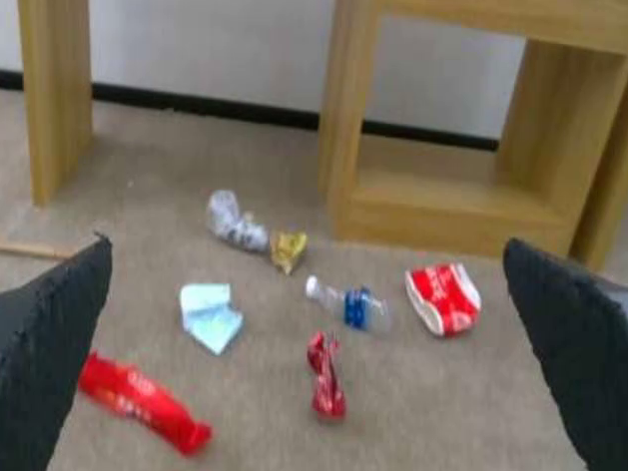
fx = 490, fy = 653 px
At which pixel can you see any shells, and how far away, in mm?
I'd need a view that shows the shells, and this one doesn't.
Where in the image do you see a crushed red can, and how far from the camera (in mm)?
(325, 375), 731 mm
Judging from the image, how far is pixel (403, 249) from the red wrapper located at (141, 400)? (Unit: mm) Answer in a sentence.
Taking depth into account, pixel (403, 249) and the red wrapper located at (141, 400) are 701 mm apart.
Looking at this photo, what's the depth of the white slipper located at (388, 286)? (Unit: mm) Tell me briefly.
I don't see any white slipper in this image.
